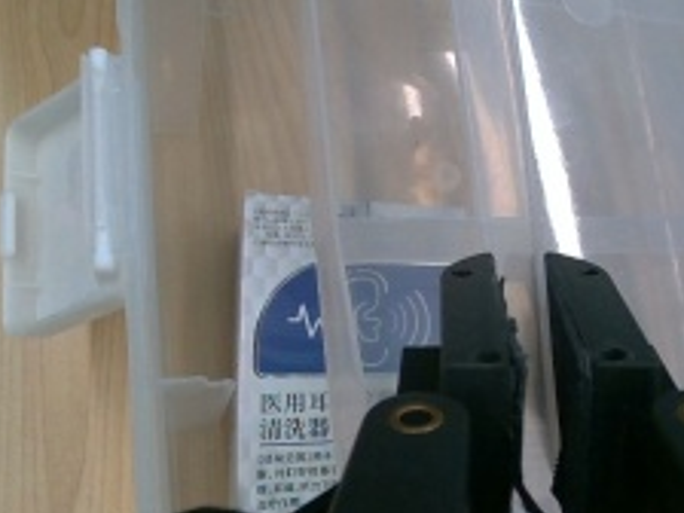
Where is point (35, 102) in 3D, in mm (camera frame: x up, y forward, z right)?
(60, 285, -118)

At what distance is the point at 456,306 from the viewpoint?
9.1 centimetres

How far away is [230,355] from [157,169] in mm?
82

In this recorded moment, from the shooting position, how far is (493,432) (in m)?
0.077

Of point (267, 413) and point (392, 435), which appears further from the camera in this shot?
point (267, 413)

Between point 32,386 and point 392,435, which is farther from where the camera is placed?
point 32,386

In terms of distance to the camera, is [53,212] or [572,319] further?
[53,212]

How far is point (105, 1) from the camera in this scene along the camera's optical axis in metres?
0.306

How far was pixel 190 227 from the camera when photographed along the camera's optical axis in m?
0.281

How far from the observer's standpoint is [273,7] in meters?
0.323

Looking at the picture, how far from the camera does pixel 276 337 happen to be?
0.233 meters

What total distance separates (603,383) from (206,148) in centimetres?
24.4

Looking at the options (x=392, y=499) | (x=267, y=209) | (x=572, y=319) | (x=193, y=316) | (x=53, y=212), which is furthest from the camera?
(x=193, y=316)

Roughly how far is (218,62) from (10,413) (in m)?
0.162

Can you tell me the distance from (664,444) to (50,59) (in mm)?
290

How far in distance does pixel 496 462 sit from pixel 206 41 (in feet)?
0.894

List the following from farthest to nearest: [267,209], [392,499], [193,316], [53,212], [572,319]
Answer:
[193,316] → [267,209] → [53,212] → [572,319] → [392,499]

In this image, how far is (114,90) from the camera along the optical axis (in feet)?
0.615

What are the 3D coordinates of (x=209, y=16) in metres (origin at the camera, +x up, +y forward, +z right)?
(0.108, 0.313, -0.057)

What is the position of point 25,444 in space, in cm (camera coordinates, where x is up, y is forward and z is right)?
(-6.4, 24.5, -10.5)

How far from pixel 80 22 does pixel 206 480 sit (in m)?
0.195

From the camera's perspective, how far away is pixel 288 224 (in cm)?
24.7

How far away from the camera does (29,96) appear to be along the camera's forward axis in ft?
0.935
